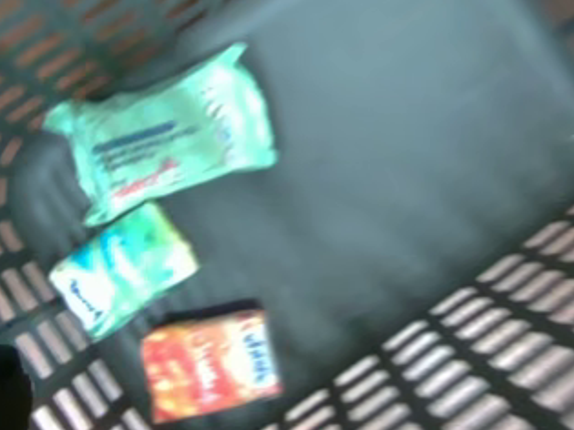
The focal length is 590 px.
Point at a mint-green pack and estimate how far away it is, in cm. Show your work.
Pixel: (163, 137)
Opposite edges: (77, 165), (263, 101)
Size in pixels = √((263 - 77)² + (165 - 101)²) = 197 px
Real size ≈ 11.6 cm
Depth = focal length · real size / size in pixels = 590 · 11.6 / 197 = 34.7 cm
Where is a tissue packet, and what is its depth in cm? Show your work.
Pixel: (133, 261)
Opposite edges: (69, 309), (175, 231)
Size in pixels = √((175 - 69)² + (309 - 231)²) = 132 px
Real size ≈ 7.5 cm
Depth = focal length · real size / size in pixels = 590 · 7.5 / 132 = 33.5 cm
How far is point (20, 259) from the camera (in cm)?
34.5
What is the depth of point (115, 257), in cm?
34.6
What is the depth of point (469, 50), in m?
0.400
